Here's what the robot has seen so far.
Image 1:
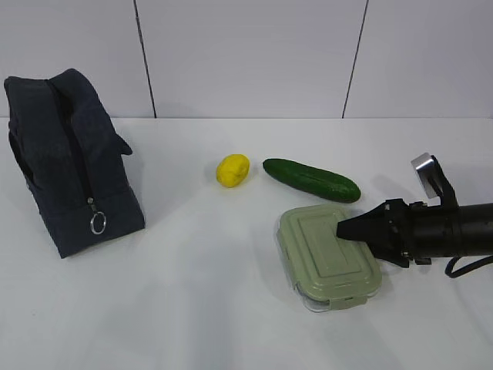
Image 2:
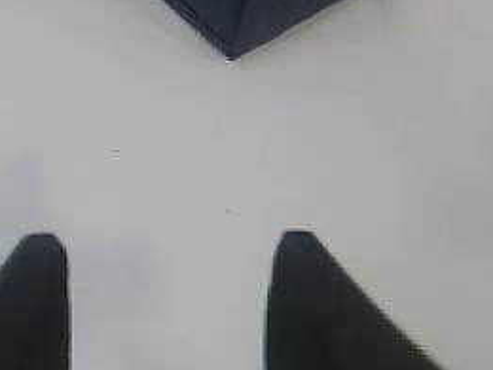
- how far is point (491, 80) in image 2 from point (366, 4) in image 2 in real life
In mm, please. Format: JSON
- {"value_mm": 70}
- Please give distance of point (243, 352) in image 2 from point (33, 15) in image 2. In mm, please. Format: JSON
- {"value_mm": 194}
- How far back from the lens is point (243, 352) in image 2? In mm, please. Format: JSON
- {"value_mm": 367}
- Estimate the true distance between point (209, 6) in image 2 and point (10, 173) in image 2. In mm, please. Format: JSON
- {"value_mm": 117}
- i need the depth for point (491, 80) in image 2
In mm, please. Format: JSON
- {"value_mm": 444}
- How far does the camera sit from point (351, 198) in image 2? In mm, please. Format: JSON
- {"value_mm": 406}
